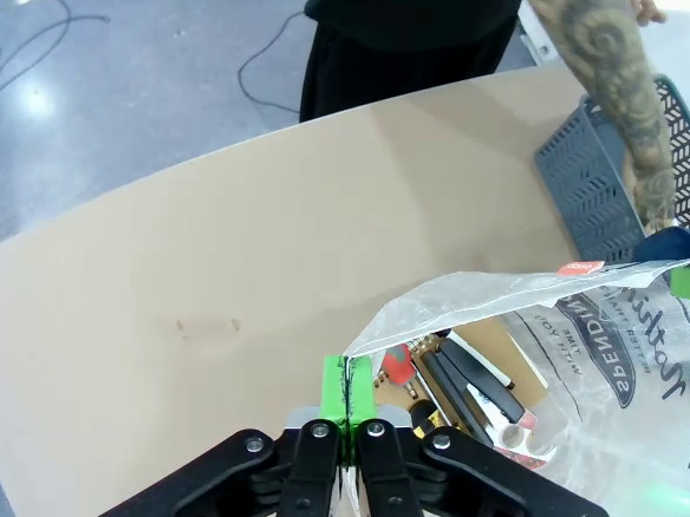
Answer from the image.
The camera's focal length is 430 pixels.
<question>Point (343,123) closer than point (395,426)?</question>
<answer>no</answer>
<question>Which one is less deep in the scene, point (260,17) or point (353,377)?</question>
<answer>point (353,377)</answer>
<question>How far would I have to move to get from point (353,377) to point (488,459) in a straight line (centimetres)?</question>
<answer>5.5 centimeters</answer>
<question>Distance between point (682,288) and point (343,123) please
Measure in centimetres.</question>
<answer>39.2 centimeters</answer>
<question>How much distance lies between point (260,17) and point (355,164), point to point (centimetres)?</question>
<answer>146.1 centimeters</answer>
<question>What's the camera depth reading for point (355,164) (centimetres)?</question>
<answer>47.0 centimeters</answer>
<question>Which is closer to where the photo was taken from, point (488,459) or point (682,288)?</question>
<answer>point (488,459)</answer>
